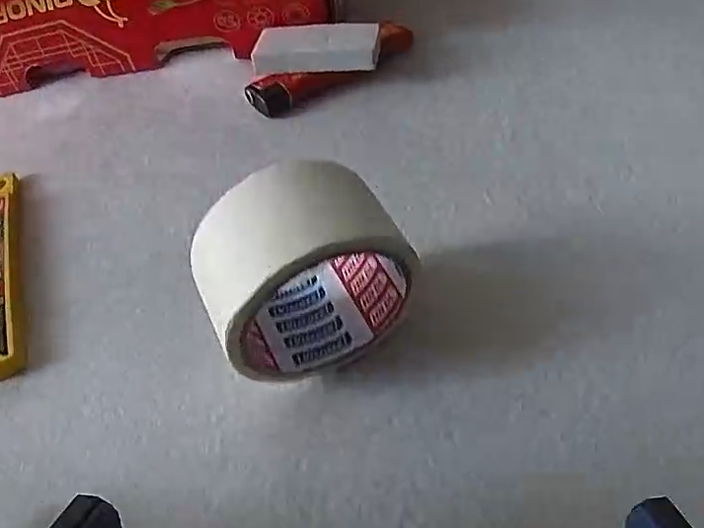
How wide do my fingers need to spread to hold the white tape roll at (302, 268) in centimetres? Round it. The true width of the white tape roll at (302, 268) is 5 cm.
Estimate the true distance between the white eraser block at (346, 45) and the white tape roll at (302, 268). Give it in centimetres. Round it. Going straight from the white eraser block at (346, 45) to the white tape roll at (302, 268) covers 14 cm.
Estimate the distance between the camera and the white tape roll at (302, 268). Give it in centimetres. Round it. The z-distance from the camera to the white tape roll at (302, 268) is 13 cm.
